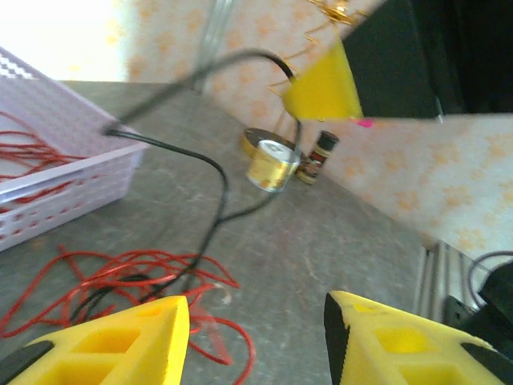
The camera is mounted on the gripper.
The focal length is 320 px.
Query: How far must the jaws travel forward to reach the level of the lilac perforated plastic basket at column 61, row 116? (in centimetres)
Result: 32.4 centimetres.
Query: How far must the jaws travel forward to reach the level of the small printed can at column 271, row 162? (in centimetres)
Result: 42.5 centimetres.
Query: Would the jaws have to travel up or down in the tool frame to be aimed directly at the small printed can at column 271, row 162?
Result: Down.
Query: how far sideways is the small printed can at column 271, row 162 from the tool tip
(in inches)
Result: 0.9 inches right.
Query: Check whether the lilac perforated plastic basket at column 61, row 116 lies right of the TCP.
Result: Nope.
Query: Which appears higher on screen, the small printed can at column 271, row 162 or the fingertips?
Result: The small printed can at column 271, row 162.
